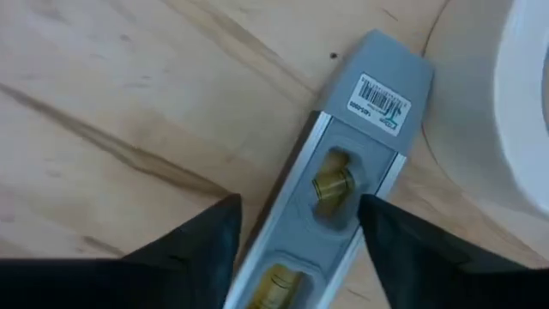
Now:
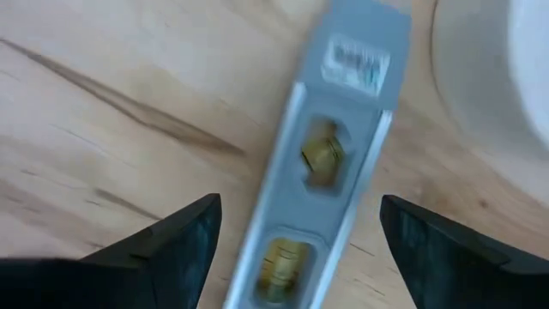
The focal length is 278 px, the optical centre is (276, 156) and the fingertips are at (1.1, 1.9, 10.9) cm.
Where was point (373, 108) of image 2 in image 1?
[390, 147]
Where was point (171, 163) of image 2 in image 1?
[166, 209]
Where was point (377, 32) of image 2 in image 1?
[401, 75]
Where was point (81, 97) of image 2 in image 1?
[76, 142]
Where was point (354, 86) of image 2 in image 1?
[376, 123]
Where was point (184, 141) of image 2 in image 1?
[180, 187]
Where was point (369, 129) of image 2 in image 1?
[384, 165]
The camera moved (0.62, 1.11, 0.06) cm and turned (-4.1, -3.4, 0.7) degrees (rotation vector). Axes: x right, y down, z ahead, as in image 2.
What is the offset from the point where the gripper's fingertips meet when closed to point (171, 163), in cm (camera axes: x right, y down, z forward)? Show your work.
In image 1: (166, 209)
Lens distortion: small
With the camera's turn undone = (166, 209) rotated by (4.1, 3.4, -0.7) degrees = (186, 189)
Disparity in y = 189 − 163 = 26 px
Pixels from centre = 189 − 156 = 33 px
Depth = (focal length × move down − pixels from centre × move ahead) / disparity = (278 × 1.11 − 33 × 0.06) / 26 = (308.58 − 1.98) / 26 = 306.6 / 26 = 11.8 cm
Right of the camera = (x − centre x) × depth / focal length = (171 − 276) × 11.8 / 278 = -4.5 cm
Down from the camera = (y − centre y) × depth / focal length = (163 − 156) × 11.8 / 278 = 0.3 cm
From the fingertips = (right, down, depth) − fingertips = (-4.5, 0.3, 11.8) − (1.1, 1.9, 10.9) = (-5.6, -1.6, 0.9) cm
Would closing now pinch that exact spot? no
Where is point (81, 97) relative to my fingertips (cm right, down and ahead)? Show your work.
In image 1: (76, 142)
Lens distortion: small
With the camera's turn undone = (76, 142) rotated by (4.1, 3.4, -0.7) degrees = (99, 125)
Disparity in y = 125 − 97 = 28 px
Pixels from centre = 125 − 156 = -31 px
Depth = (focal length × move down − pixels from centre × move ahead) / disparity = (278 × 1.11 − (-31) × 0.06) / 28 = (308.58 − (-1.86)) / 28 = 310.44 / 28 = 11.1 cm
Right of the camera = (x − centre x) × depth / focal length = (81 − 276) × 11.1 / 278 = -7.8 cm
Down from the camera = (y − centre y) × depth / focal length = (97 − 156) × 11.1 / 278 = -2.4 cm
From the fingertips = (right, down, depth) − fingertips = (-7.8, -2.4, 11.1) − (1.1, 1.9, 10.9) = (-8.9, -4.3, 0.2) cm
Would closing now pinch that exact spot? no
